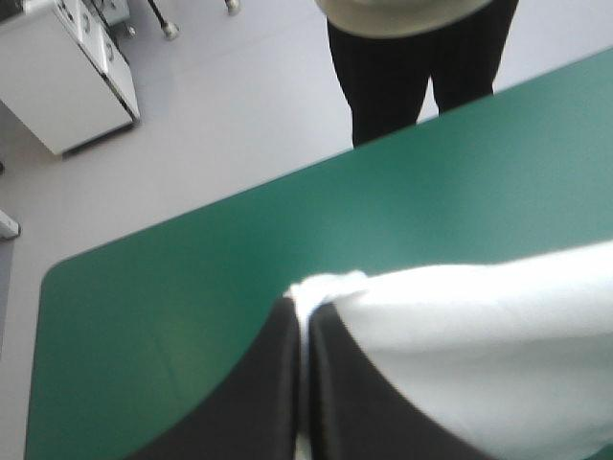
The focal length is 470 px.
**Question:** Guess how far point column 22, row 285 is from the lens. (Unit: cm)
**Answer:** Around 183.1 cm

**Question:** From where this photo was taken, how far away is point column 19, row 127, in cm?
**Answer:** Around 248.7 cm

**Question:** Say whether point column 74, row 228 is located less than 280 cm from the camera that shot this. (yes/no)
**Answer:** Yes

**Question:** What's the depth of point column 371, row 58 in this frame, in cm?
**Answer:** Around 84.9 cm

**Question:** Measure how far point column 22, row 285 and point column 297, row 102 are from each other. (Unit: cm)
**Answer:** Around 130.2 cm

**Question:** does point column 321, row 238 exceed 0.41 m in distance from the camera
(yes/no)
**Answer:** Yes

